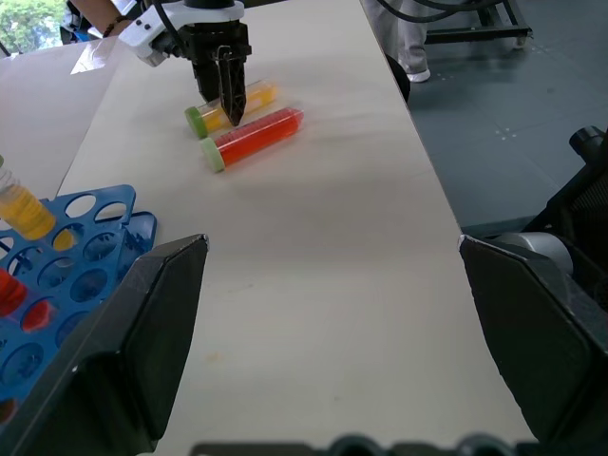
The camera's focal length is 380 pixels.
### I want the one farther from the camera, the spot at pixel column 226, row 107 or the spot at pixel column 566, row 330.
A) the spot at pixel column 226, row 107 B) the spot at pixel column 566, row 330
A

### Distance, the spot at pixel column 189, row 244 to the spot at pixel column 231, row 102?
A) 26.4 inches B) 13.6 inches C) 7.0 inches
B

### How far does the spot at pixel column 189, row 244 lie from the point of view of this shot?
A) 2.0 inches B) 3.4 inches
B

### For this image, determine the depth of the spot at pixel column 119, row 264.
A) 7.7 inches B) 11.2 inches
B

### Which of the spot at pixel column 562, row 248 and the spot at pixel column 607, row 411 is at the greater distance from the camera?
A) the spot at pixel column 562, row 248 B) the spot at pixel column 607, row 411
A

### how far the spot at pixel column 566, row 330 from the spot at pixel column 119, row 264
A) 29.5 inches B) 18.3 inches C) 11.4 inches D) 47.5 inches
C

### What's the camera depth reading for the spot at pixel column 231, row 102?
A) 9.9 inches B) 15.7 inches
B

